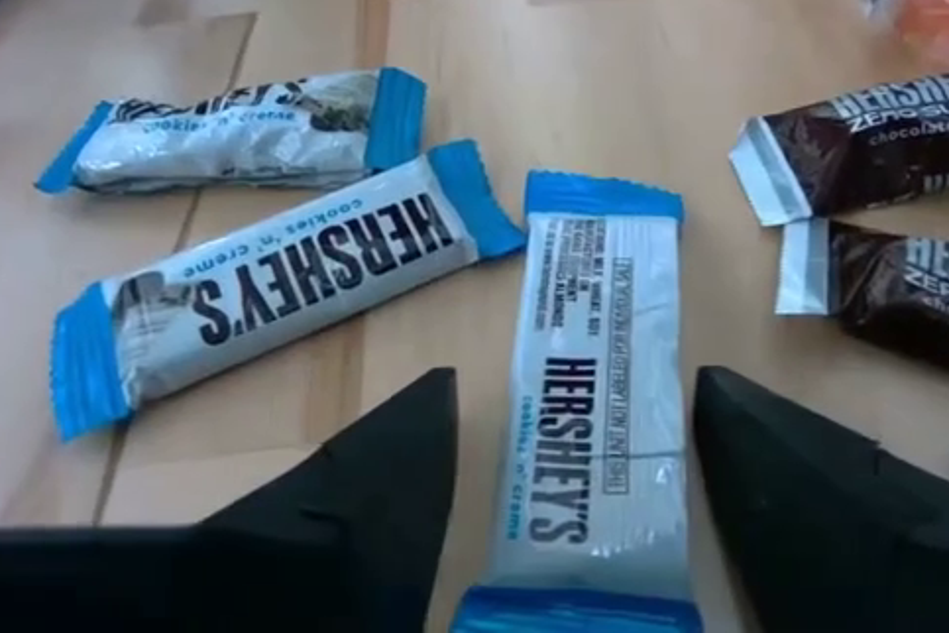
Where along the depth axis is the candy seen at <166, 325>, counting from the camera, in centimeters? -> About 11.9cm from the camera.
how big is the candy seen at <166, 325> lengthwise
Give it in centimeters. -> Estimated 9.1cm.
